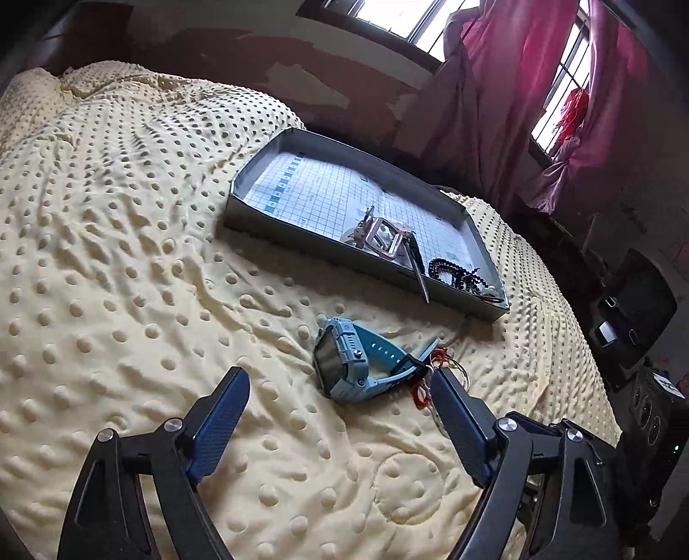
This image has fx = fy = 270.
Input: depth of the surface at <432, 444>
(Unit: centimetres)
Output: Around 15.4 cm.
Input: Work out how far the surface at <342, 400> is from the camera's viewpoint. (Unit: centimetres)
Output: Around 15.5 cm.
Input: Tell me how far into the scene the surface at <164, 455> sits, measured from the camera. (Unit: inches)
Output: Around 2.1 in.
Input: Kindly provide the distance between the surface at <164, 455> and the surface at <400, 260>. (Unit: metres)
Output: Around 0.251 m.
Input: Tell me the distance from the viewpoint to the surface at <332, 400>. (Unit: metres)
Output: Around 0.156 m.
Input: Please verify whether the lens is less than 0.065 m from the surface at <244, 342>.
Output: No.
